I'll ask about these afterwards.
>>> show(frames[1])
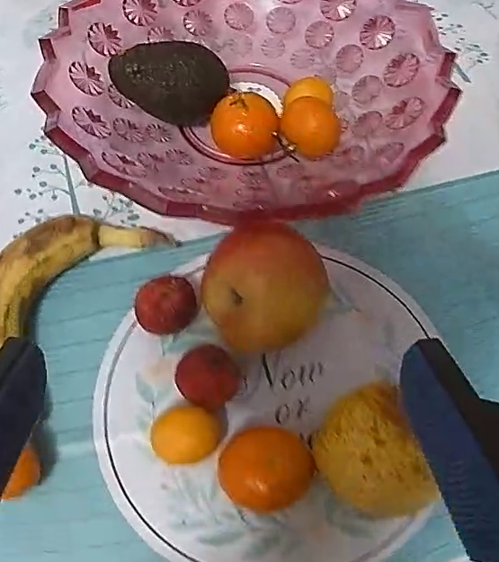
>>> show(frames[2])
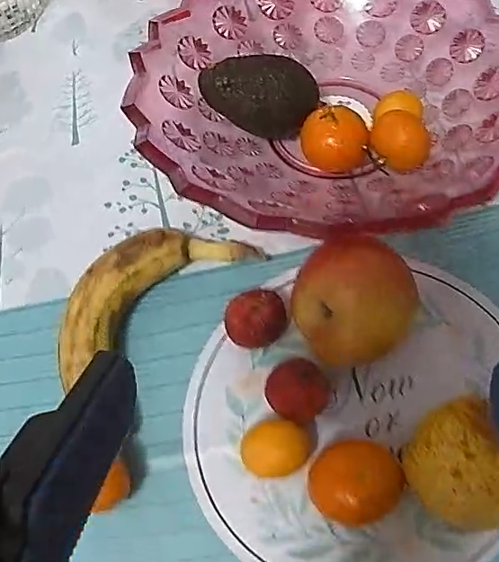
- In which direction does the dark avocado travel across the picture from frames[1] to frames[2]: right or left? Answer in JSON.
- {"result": "right"}
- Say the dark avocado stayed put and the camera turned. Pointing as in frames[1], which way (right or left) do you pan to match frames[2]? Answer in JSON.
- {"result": "left"}
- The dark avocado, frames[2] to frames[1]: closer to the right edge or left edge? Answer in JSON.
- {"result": "left edge"}
